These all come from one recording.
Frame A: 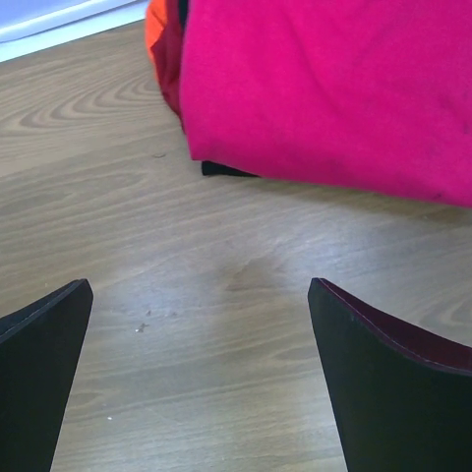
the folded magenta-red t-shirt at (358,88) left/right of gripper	Right.
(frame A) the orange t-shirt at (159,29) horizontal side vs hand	Left.
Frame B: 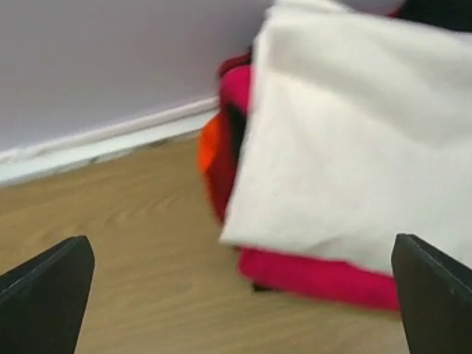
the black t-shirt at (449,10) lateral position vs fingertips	Right: 15.9 cm.
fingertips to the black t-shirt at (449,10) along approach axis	29.9 cm.
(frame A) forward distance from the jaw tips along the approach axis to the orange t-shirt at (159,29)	24.8 cm.
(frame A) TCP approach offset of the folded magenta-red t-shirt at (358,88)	13.9 cm.
